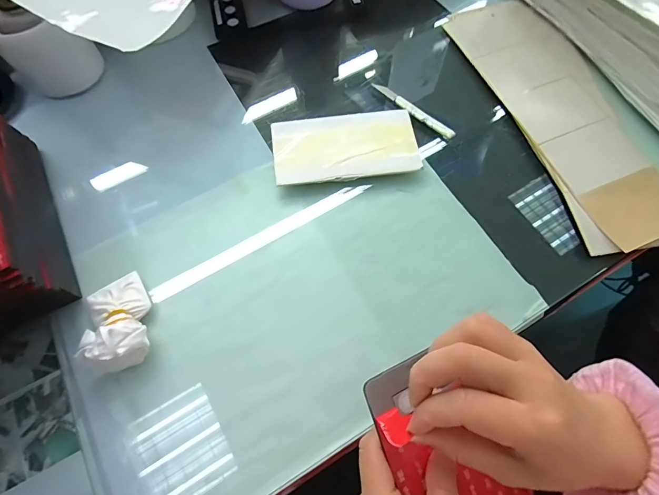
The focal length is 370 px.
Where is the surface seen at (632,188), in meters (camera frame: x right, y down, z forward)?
(0.296, -0.057, 0.356)

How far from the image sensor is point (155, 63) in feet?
1.574

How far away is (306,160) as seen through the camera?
37.7 cm

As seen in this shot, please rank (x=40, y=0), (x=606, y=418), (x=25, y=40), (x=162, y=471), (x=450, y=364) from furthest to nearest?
1. (x=25, y=40)
2. (x=40, y=0)
3. (x=162, y=471)
4. (x=606, y=418)
5. (x=450, y=364)

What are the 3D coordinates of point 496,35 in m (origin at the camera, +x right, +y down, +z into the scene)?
(0.211, -0.269, 0.462)

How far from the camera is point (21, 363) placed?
318mm

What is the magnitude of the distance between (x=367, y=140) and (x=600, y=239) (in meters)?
0.242

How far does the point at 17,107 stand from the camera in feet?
1.369

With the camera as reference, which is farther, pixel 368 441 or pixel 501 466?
pixel 368 441

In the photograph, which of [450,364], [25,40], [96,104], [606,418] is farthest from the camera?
[96,104]

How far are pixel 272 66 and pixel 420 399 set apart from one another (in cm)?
53.4

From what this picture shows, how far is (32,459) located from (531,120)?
0.623 metres

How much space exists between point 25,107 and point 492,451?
0.555 metres

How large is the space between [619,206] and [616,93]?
0.149m

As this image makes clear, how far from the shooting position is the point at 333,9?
509 mm

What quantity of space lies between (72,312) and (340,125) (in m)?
0.319

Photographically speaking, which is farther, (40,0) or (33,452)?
(40,0)

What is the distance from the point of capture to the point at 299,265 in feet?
1.144

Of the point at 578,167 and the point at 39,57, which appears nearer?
the point at 39,57

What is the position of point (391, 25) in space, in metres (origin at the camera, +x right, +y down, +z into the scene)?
(0.096, -0.343, 0.564)

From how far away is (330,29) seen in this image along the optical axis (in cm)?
53.3

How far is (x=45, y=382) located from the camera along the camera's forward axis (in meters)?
0.310

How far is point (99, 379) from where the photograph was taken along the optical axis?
1.008 ft
